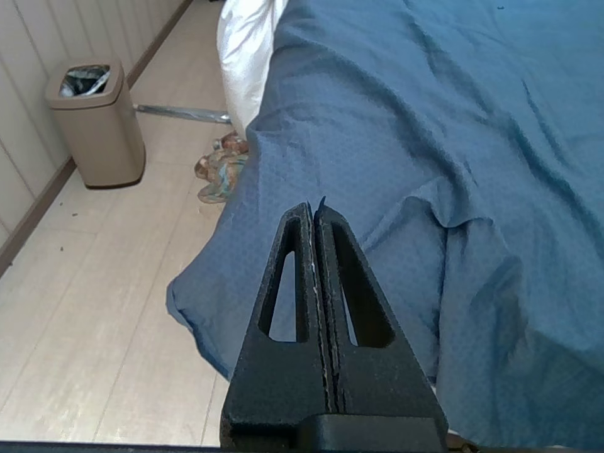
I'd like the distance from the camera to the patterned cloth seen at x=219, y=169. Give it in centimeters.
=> 123.5
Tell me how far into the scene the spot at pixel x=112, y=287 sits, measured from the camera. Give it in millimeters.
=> 994
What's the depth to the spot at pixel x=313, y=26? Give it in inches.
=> 19.3
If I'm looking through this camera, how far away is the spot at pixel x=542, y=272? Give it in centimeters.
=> 30.8
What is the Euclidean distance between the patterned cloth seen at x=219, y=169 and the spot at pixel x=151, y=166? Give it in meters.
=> 0.238
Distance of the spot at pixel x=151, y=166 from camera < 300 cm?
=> yes
